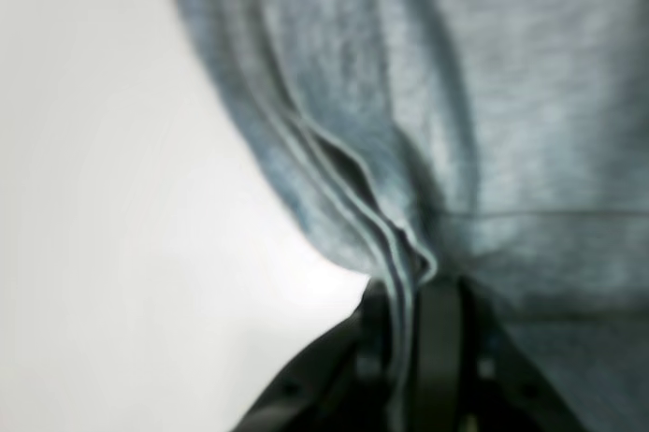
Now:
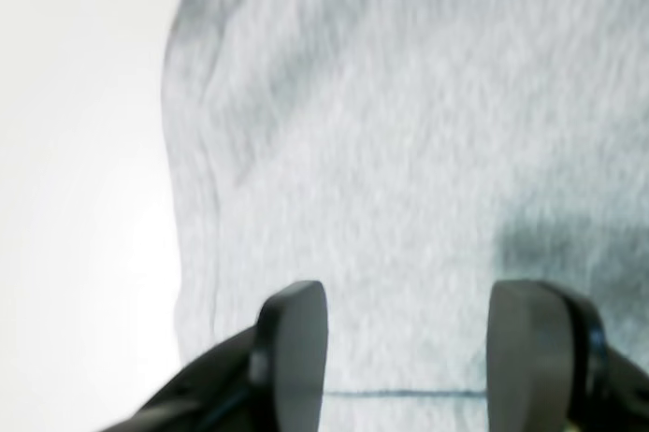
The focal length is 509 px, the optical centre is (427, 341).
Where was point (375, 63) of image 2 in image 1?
out of view
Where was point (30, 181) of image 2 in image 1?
out of view
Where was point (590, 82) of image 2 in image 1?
out of view
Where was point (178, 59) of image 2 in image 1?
out of view
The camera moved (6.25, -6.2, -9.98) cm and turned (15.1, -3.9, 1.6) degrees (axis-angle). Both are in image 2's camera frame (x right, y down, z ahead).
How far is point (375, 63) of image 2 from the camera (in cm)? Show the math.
In image 1: out of view, so can't triangulate
Depth ≈ 19.4 cm
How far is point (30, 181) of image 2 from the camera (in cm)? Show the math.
In image 1: out of view, so can't triangulate
Depth ≈ 24.0 cm
